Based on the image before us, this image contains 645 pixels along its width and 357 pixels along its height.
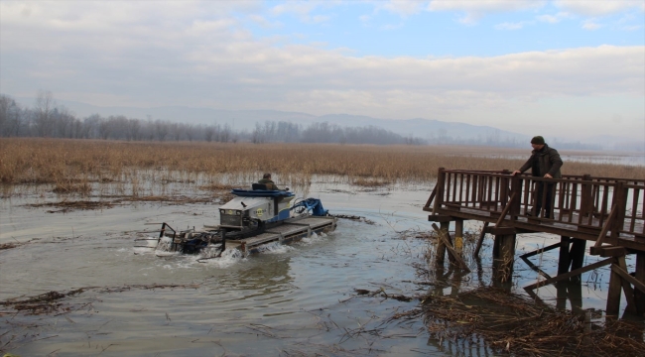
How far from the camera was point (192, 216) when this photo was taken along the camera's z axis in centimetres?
1644

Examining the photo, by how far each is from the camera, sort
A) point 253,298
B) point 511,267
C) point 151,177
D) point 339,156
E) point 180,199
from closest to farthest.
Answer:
point 253,298 → point 511,267 → point 180,199 → point 151,177 → point 339,156

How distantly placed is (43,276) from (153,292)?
2364mm

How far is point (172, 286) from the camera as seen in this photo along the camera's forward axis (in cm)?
900

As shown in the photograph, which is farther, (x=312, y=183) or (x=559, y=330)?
(x=312, y=183)

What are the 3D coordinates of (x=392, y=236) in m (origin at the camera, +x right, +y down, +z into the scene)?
(2.07, 1.72, 14.81)

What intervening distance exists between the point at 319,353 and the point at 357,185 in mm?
21479

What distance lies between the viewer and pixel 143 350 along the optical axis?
6324 millimetres

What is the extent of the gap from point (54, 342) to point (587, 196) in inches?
337

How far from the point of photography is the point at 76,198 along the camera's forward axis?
62.9 ft

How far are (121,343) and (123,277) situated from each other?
3214mm

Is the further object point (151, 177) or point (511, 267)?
point (151, 177)

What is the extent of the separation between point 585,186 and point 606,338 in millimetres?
2838

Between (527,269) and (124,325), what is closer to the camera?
(124,325)

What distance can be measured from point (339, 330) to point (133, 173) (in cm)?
2264

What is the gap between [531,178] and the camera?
9.35 meters

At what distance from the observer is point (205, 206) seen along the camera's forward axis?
18.6 metres

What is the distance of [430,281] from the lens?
1006cm

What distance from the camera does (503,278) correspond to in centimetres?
1003

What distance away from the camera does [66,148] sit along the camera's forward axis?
36.6m

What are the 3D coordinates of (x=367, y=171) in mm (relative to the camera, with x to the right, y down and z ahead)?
(2949, -486, 32688)

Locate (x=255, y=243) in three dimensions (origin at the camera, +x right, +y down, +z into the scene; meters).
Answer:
(-1.54, 1.49, 11.48)

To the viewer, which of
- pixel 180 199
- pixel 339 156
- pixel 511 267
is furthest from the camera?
pixel 339 156
